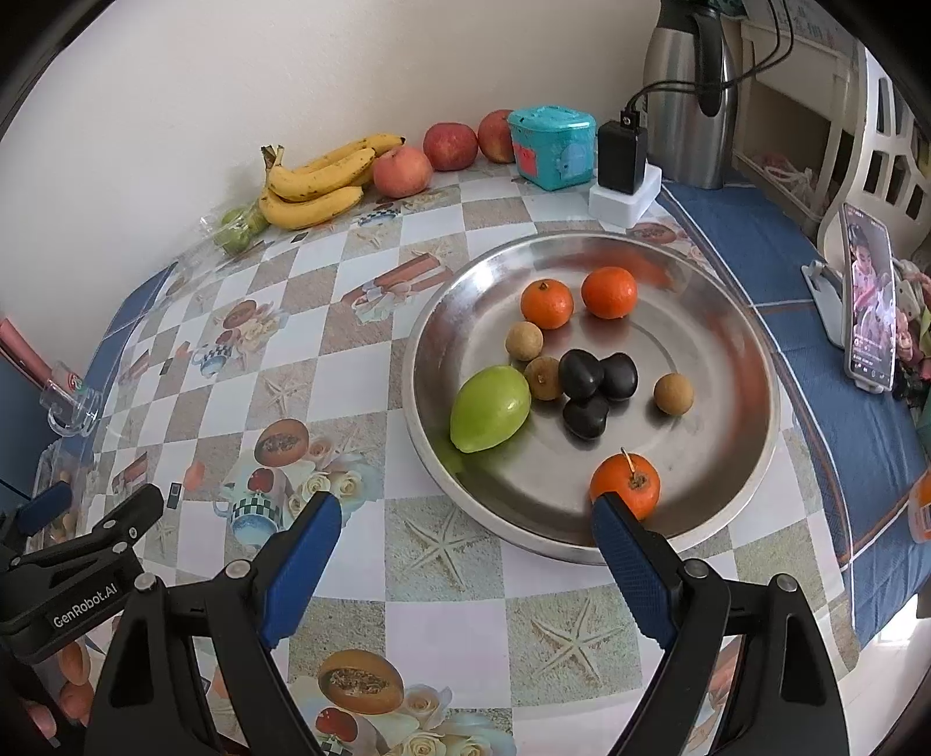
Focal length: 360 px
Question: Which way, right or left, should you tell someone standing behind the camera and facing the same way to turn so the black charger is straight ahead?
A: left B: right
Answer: B

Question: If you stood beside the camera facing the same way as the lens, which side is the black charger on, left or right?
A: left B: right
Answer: B

